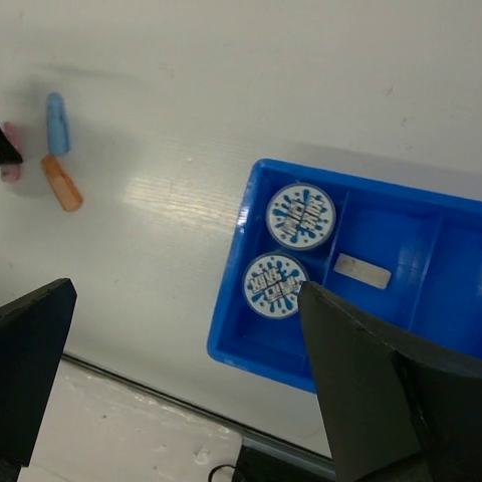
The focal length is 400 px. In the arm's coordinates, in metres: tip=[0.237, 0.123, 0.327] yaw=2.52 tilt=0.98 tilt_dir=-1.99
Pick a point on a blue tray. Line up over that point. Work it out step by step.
Blue tray: pixel (444, 246)
Where the gripper would land: (265, 277)
Gap right in the picture ≈ 0.174 m
Gap up in the picture ≈ 0.032 m
Picture right, in the arm's axes = (cos(yaw), sin(yaw)) = (cos(2.52), sin(2.52)) = (-0.813, 0.582)
Picture up, in the arm's axes = (-sin(yaw), cos(yaw)) = (-0.582, -0.813)
Move = gap right * picture right + gap up * picture up = 0.174 * (-0.813, 0.582) + 0.032 * (-0.582, -0.813) = (-0.160, 0.075) m
Target = tip + move = (0.237, 0.123) + (-0.160, 0.075) = (0.077, 0.198) m
Distance to move = sqrt((-0.160)^2 + 0.075^2) = 0.177 m
Lined up before the move (within 0.02 m)? 0.177 >= 0.02, so no
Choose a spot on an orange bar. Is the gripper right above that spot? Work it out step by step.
Orange bar: pixel (62, 185)
Where the gripper would land: (265, 277)
Gap right in the picture ≈ -0.270 m
Gap up in the picture ≈ 0.116 m
Picture right, in the arm's axes = (cos(yaw), sin(yaw)) = (cos(2.52), sin(2.52)) = (-0.813, 0.582)
Picture up, in the arm's axes = (-sin(yaw), cos(yaw)) = (-0.582, -0.813)
Move = gap right * picture right + gap up * picture up = -0.270 * (-0.813, 0.582) + 0.116 * (-0.582, -0.813) = (0.152, -0.251) m
Target = tip + move = (0.237, 0.123) + (0.152, -0.251) = (0.389, -0.128) m
Distance to move = sqrt(0.152^2 + (-0.251)^2) = 0.293 m
Lined up (within 0.02 m)? 0.293 >= 0.02, so no
